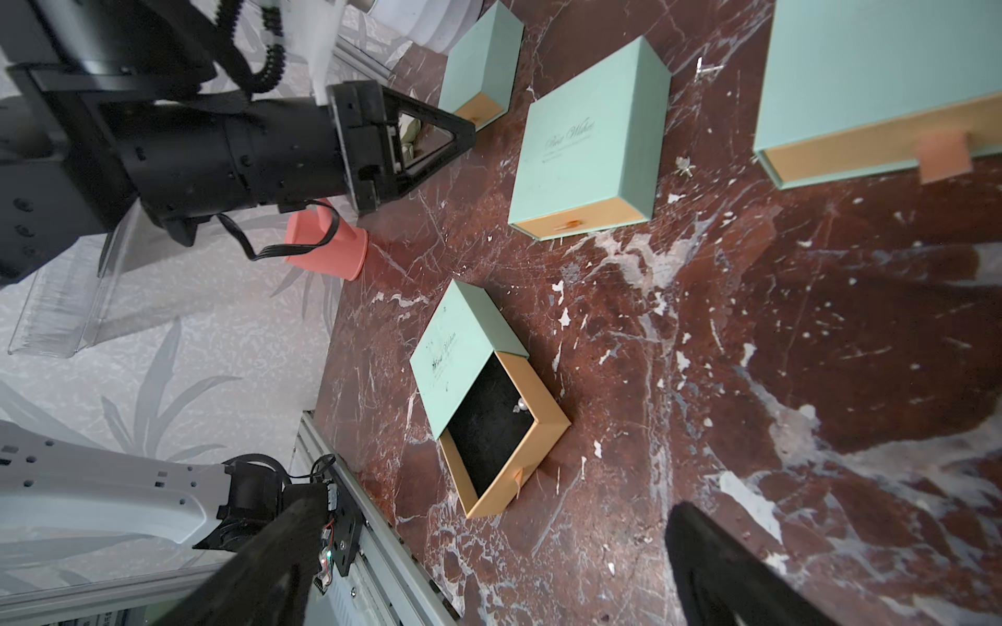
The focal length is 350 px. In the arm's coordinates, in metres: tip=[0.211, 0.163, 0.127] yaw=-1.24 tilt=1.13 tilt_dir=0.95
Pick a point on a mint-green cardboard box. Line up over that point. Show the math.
Mint-green cardboard box: pixel (481, 63)
Spot straight below the gripper: (690, 494)
Offset right in the picture ≈ -0.110 m
Offset up in the picture ≈ 0.350 m
Picture right, in the arm's axes = (cos(yaw), sin(yaw)) = (cos(-1.24), sin(-1.24)) = (0.325, -0.946)
Picture up, in the arm's axes = (-sin(yaw), cos(yaw)) = (0.946, 0.325)
Move = offset right * picture right + offset up * picture up = -0.110 * (0.325, -0.946) + 0.350 * (0.946, 0.325) = (0.295, 0.218) m
Goal = tip + move = (0.211, 0.163) + (0.295, 0.218) = (0.506, 0.381) m
Distance to move = sqrt(0.295^2 + 0.218^2) = 0.367 m
Lined up already (within 0.02 m)? 0.367 >= 0.02, so no
